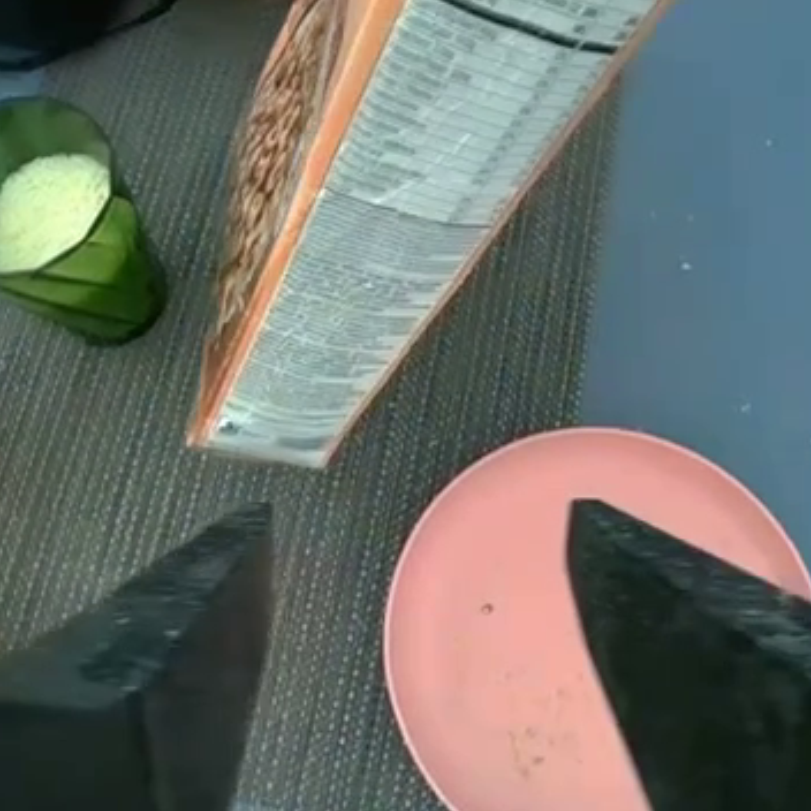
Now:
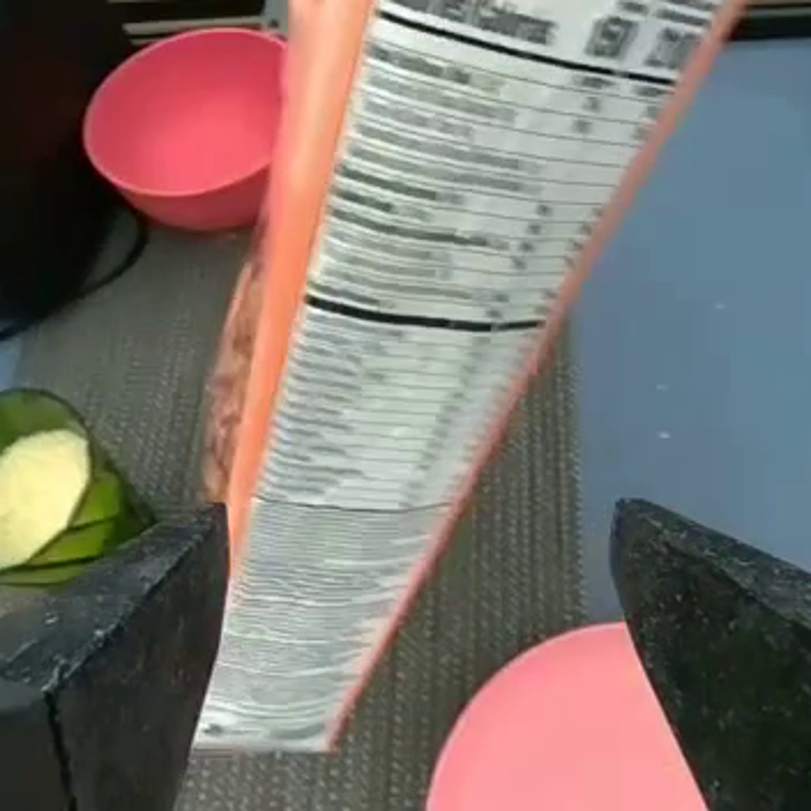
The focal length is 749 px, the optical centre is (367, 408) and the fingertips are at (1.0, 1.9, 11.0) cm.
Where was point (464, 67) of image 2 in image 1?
out of view
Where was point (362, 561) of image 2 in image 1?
[401, 270]
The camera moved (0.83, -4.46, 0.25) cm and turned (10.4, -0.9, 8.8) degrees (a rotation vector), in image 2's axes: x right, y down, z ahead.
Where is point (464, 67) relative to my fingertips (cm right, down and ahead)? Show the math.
In image 1: out of view, so can't triangulate
Estimated depth: about 10.5 cm
Right of the camera = (x - centre x) * depth / focal length = (464 - 367) * 10.5 / 749 = 1.4 cm
Down from the camera = (y - centre y) * depth / focal length = (67 - 408) * 10.5 / 749 = -4.8 cm
From the fingertips = (right, down, depth) - fingertips = (1.4, -4.8, 10.5) - (1.0, 1.9, 11.0) = (0.4, -6.7, -0.5) cm
Between the fingers? no
